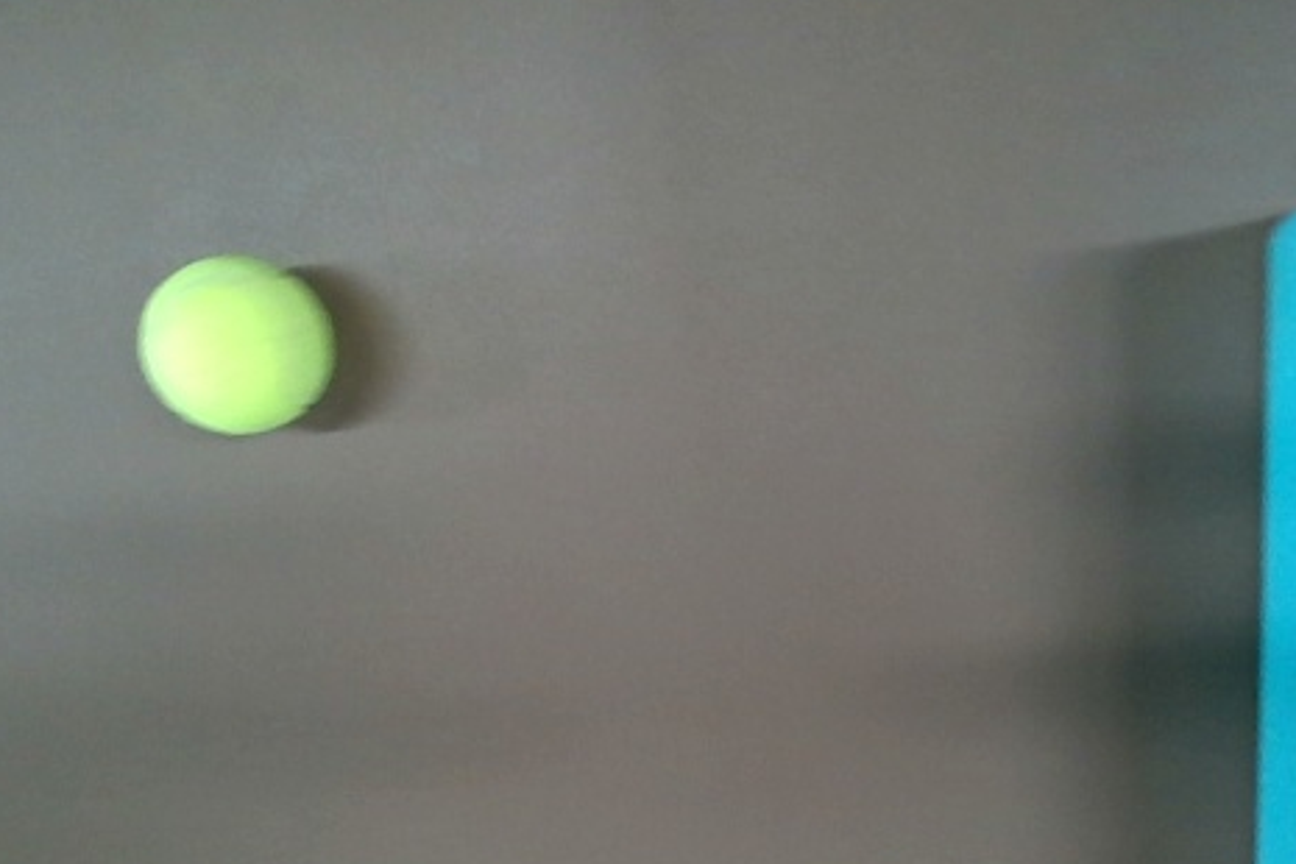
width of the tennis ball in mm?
68 mm
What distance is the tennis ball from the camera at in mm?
387 mm
